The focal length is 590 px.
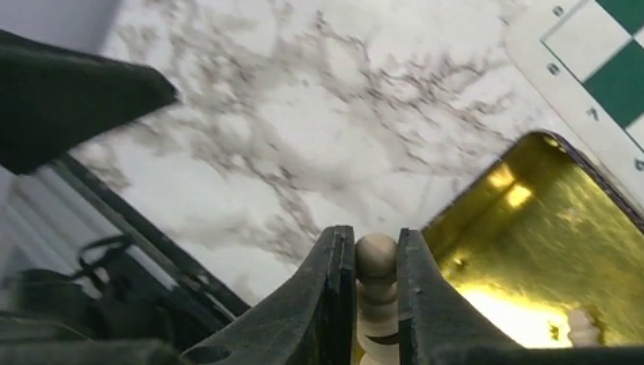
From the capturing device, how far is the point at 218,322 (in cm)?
47.0

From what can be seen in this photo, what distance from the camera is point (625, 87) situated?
30.0cm

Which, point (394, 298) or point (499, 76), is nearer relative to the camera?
point (394, 298)

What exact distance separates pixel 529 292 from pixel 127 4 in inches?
18.73

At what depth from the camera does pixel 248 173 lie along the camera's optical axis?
47.0 centimetres

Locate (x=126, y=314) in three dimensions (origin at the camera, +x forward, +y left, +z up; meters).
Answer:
(0.468, 0.145, -0.099)

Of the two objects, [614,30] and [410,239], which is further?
[614,30]

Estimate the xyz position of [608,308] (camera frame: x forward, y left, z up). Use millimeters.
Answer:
(292, -150, -67)

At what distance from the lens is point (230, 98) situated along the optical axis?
492 millimetres

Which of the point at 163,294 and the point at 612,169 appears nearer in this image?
the point at 612,169

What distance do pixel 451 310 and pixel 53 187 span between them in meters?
0.616

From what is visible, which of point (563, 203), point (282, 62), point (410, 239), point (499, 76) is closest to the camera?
point (410, 239)

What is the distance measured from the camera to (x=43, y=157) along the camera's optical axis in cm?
21.1

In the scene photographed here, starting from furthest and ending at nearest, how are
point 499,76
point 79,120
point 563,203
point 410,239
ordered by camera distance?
point 499,76 > point 563,203 > point 79,120 > point 410,239

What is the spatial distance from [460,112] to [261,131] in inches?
6.64

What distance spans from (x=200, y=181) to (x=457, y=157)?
233 millimetres

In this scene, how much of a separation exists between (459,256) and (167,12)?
1.199 feet

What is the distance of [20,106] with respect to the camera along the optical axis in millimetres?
194

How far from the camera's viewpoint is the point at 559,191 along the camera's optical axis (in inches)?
12.38

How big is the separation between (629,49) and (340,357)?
27.8 cm

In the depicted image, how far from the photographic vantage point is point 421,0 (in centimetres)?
38.9

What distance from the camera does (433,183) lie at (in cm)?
36.8

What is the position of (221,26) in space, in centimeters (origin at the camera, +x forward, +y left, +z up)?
(51.0, 8.4, 13.3)
